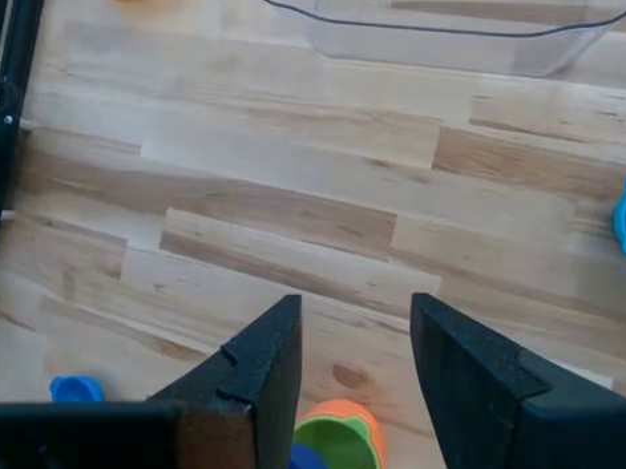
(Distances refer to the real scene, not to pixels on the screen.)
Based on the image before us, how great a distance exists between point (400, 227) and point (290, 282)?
0.375ft

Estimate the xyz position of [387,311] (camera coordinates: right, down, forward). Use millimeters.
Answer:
(66, 68, 380)

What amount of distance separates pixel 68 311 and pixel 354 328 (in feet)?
1.056

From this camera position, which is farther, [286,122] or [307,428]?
[286,122]

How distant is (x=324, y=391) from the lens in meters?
0.394

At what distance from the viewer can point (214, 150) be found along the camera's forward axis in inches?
17.05

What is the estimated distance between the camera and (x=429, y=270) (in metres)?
0.371

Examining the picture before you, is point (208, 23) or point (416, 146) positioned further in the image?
point (208, 23)

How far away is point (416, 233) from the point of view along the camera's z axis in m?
0.375

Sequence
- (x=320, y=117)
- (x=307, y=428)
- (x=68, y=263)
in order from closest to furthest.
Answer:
(x=307, y=428) < (x=320, y=117) < (x=68, y=263)

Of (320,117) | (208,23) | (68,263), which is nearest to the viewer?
(320,117)

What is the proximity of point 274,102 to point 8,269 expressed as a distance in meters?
0.371

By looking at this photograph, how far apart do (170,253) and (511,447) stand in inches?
16.58

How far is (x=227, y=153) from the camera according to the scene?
1.406ft

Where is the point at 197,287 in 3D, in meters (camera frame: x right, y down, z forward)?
(-0.116, 0.053, 0.434)

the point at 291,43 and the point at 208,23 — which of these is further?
the point at 208,23

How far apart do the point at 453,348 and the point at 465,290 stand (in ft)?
0.997

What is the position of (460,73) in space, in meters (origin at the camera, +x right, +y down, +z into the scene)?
(0.127, -0.138, 0.368)

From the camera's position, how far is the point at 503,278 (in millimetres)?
354

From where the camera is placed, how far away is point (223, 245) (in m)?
0.427

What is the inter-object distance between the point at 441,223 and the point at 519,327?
10.5cm

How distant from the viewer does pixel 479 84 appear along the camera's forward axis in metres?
0.363

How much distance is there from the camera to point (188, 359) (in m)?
0.435
